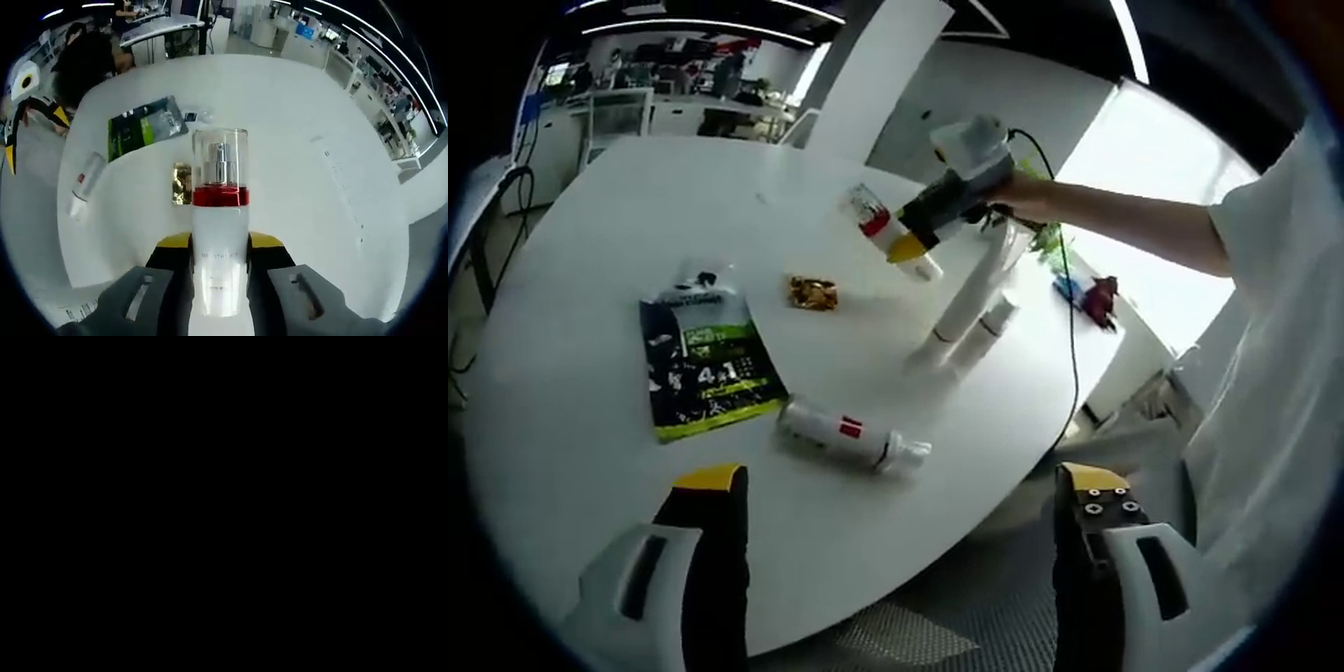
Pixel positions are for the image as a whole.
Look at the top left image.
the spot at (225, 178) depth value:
9 centimeters
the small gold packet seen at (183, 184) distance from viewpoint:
21 centimeters
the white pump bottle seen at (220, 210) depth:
9 centimeters
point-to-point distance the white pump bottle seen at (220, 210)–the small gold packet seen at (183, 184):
14 centimeters
